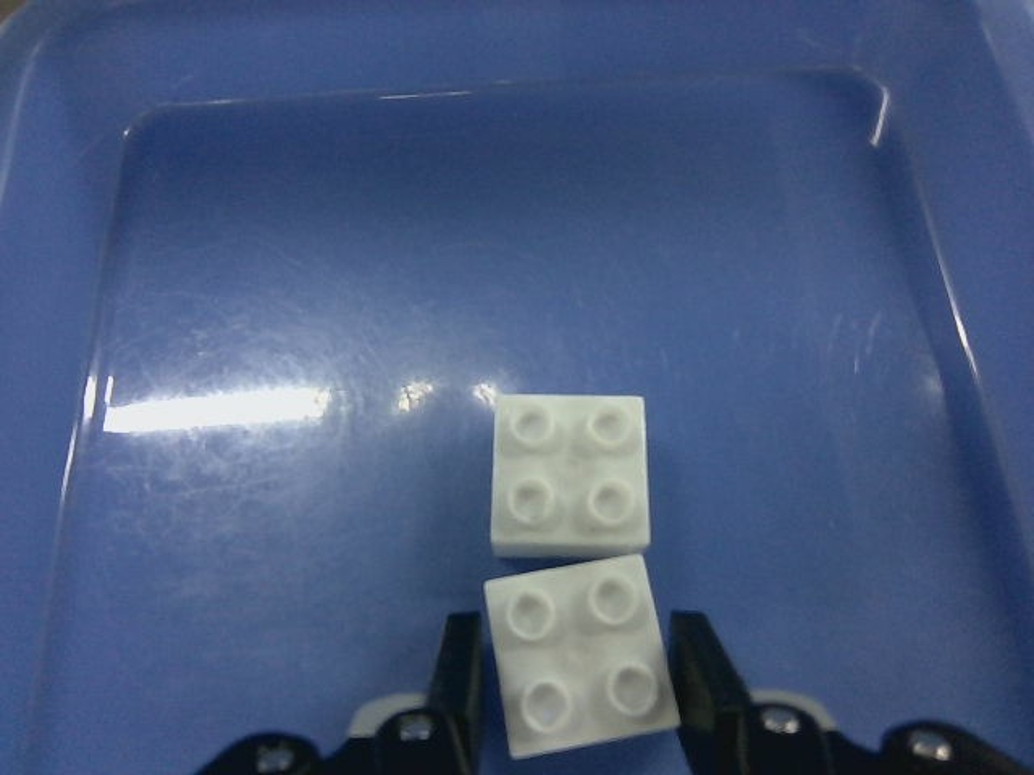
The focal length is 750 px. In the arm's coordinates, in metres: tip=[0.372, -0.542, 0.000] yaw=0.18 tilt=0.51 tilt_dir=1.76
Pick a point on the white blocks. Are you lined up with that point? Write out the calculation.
White blocks: at (572, 504)
Spot straight below the gripper: (577, 662)
Offset right in the image ≈ -0.001 m
Offset up in the image ≈ 0.029 m
Image right, in the arm's axes = (cos(yaw), sin(yaw)) = (cos(0.18), sin(0.18)) = (0.984, 0.179)
Image up, in the arm's axes = (-sin(yaw), cos(yaw)) = (-0.179, 0.984)
Move = offset right × image right + offset up × image up = -0.001 × (0.984, 0.179) + 0.029 × (-0.179, 0.984) = (-0.006, 0.028) m
Target = tip + move = (0.372, -0.542) + (-0.006, 0.028) = (0.366, -0.514) m
Length of the move = √((-0.006)² + 0.028²) = 0.029 m
Lined up (within 0.02 m)? 0.029 ≥ 0.02, so no
